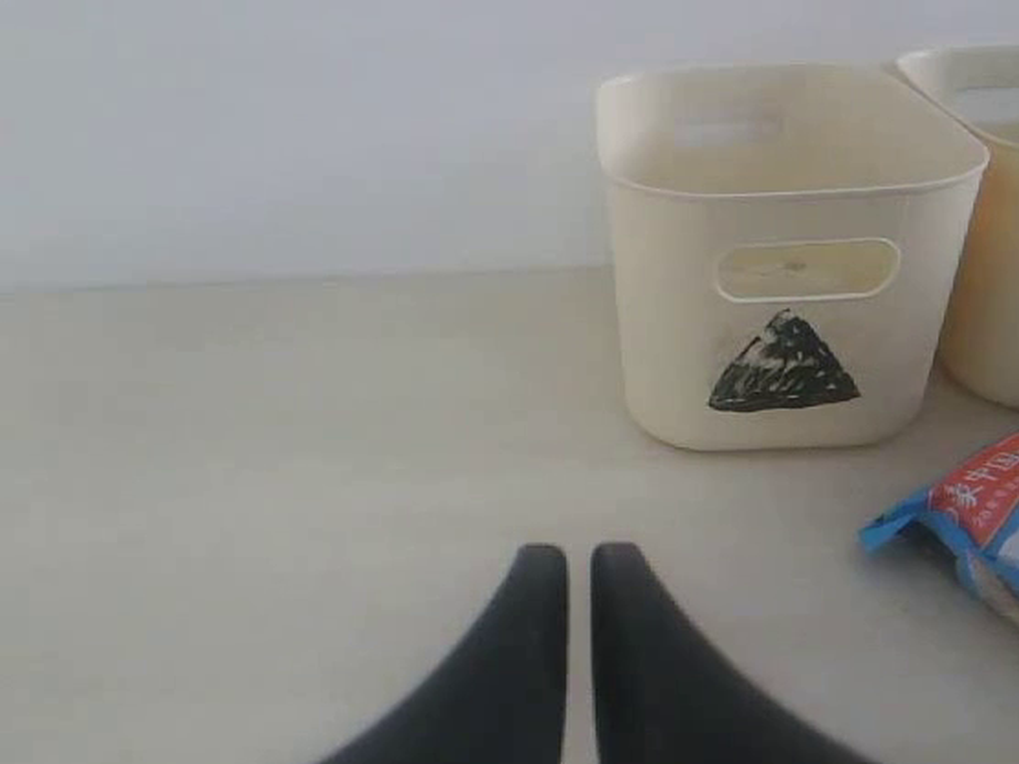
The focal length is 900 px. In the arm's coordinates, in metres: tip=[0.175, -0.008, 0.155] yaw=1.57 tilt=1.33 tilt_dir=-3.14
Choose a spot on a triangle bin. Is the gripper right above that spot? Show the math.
Triangle bin: pixel (662, 312)
Going straight down, the gripper lands: below the image
Offset right in the image: about 0.034 m
Offset up in the image: about 0.286 m
Image right, in the arm's axes = (cos(yaw), sin(yaw)) = (cos(1.57), sin(1.57)) = (0.001, 1.000)
Image up, in the arm's axes = (-sin(yaw), cos(yaw)) = (-1.000, 0.001)
Move = offset right * image right + offset up * image up = 0.034 * (0.001, 1.000) + 0.286 * (-1.000, 0.001) = (-0.286, 0.034) m
Target = tip + move = (0.175, -0.008) + (-0.286, 0.034) = (-0.111, 0.026) m
Length of the move = sqrt((-0.286)^2 + 0.034^2) = 0.288 m
Lined up (within 0.02 m)? 0.288 >= 0.02, so no
